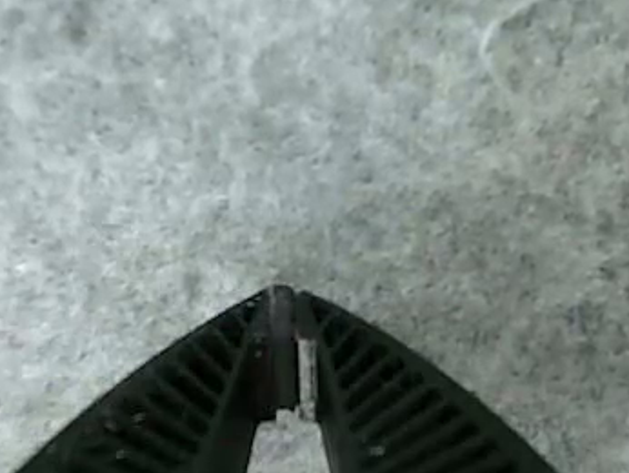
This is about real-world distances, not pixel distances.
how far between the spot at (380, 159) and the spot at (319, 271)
Straight-line distance, the spot at (380, 159) to the spot at (319, 271): 0.019 meters.

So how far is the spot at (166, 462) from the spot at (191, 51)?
As the crow flies, the spot at (166, 462) to the spot at (191, 51) is 0.053 meters.

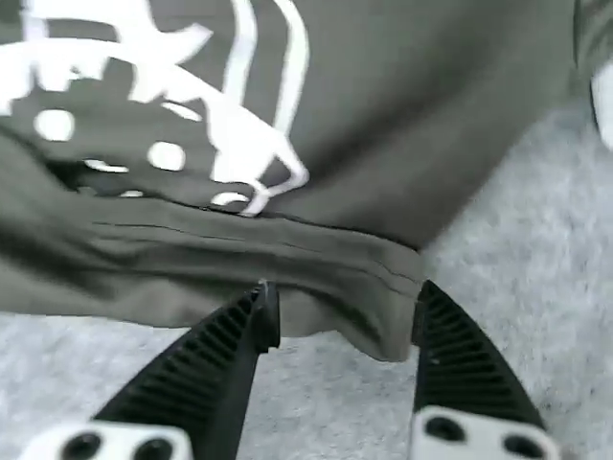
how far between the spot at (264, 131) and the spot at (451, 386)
Straight-line distance, the spot at (264, 131) to the spot at (451, 386): 0.110 meters.

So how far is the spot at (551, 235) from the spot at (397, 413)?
As the crow flies, the spot at (551, 235) to the spot at (397, 413) is 0.113 meters.

